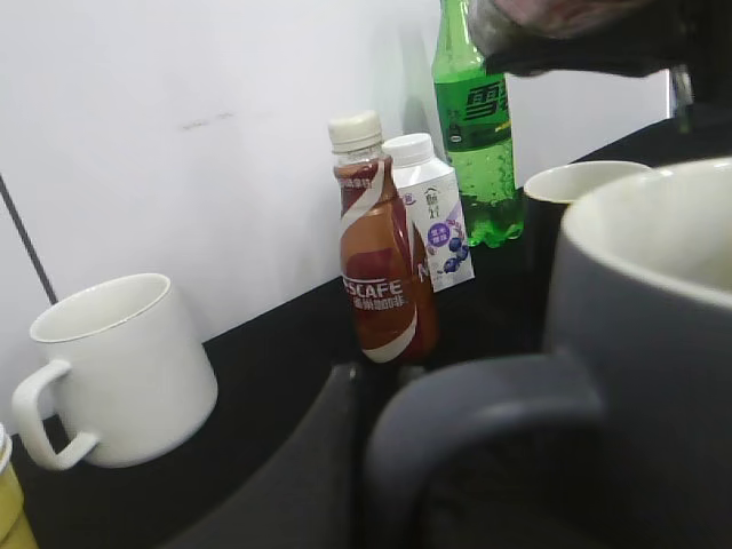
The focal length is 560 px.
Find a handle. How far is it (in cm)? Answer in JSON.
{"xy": [31, 431], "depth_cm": 28.7}
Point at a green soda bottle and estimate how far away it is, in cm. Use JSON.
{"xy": [471, 96], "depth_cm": 45.5}
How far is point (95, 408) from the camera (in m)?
0.315
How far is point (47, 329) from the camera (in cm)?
33.8
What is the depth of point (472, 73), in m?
0.452
